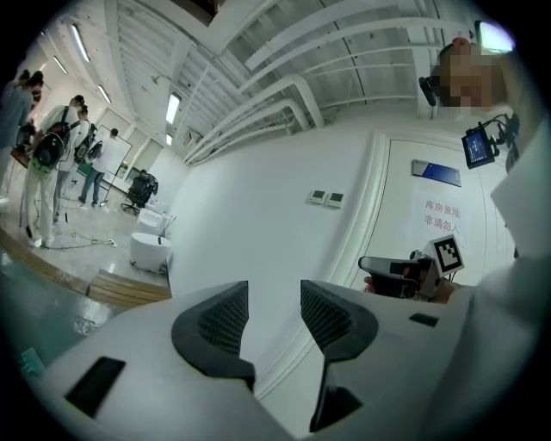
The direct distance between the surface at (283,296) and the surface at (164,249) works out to 217.4 centimetres.
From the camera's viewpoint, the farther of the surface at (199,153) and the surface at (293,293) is the surface at (199,153).
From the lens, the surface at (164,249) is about 172.1 centimetres away.
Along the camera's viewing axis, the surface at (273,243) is 80.0 centimetres out.
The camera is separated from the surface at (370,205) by 54.2 centimetres.
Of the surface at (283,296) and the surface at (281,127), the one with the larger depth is the surface at (281,127).
